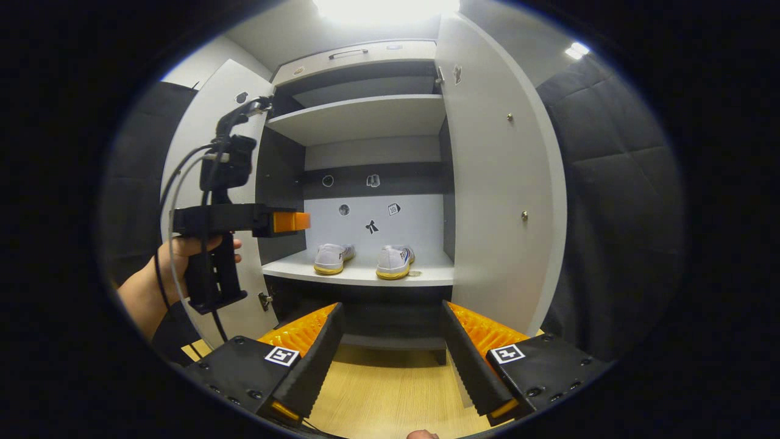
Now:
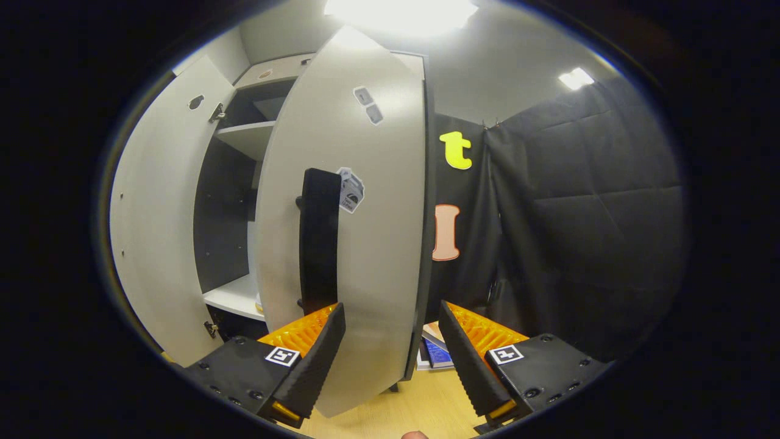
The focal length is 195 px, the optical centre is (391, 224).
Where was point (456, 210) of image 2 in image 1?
hidden
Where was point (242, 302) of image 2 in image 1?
[302, 267]
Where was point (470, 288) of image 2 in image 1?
hidden
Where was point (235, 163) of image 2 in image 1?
[287, 148]
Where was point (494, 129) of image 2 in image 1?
hidden
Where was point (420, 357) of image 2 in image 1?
hidden
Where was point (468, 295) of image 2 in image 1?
hidden
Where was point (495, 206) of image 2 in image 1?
hidden
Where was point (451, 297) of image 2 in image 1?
hidden
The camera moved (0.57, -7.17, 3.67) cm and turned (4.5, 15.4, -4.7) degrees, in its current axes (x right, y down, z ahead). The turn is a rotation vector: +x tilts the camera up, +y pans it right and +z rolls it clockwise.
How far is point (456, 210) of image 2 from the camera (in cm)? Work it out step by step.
Same point in image 1: hidden, so can't triangulate
Depth ≈ 103.2 cm
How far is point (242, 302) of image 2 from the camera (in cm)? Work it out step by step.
Same point in image 1: (302, 267)
Lens distortion: too large to triangulate
Depth ≈ 31.4 cm
